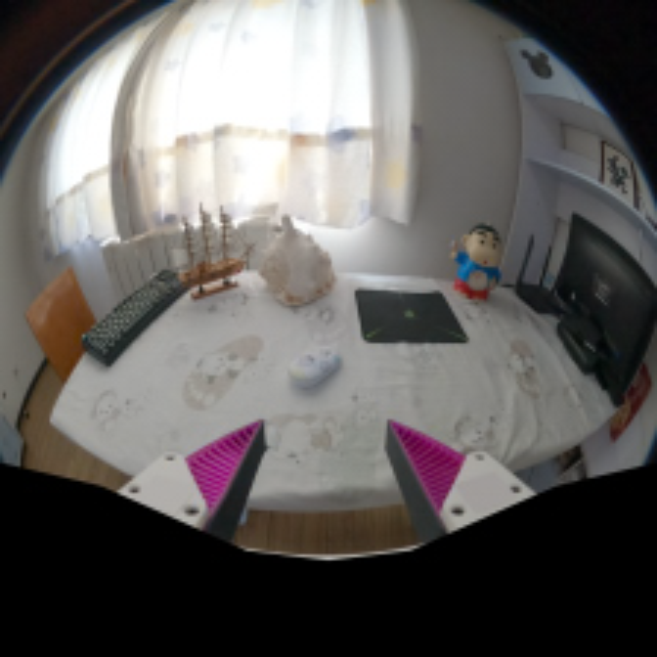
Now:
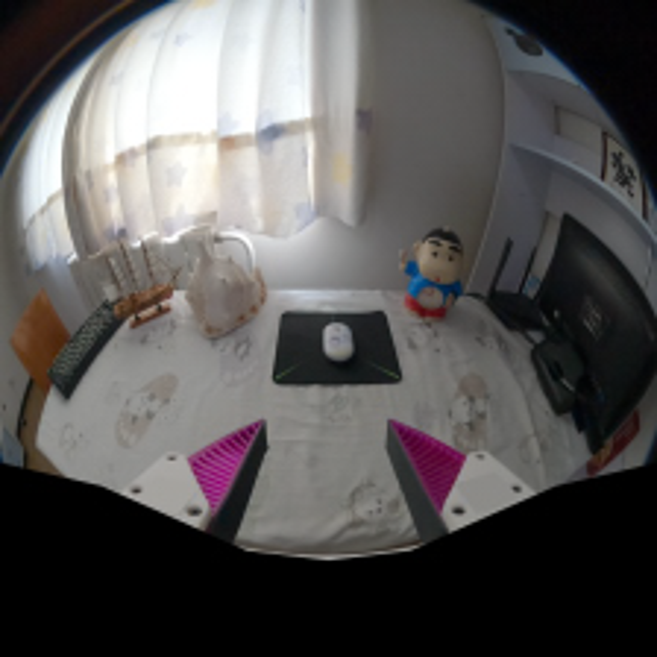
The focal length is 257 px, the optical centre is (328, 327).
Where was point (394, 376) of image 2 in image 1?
[462, 338]
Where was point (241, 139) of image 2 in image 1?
[312, 138]
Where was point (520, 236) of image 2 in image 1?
[539, 236]
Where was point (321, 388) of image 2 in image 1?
[407, 345]
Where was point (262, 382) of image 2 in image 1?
[354, 341]
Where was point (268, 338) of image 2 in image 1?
[348, 308]
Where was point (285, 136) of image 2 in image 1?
[356, 139]
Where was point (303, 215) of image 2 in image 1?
[364, 211]
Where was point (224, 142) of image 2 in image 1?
[296, 138]
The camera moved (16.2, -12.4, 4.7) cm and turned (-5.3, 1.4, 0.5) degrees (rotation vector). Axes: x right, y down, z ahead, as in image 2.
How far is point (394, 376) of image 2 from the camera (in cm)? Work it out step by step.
In image 1: (462, 338)
Lens distortion: too large to triangulate
Estimated depth ≈ 48.9 cm
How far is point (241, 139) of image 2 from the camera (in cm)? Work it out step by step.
In image 1: (312, 138)
Lens distortion: too large to triangulate
Estimated depth ≈ 50.9 cm
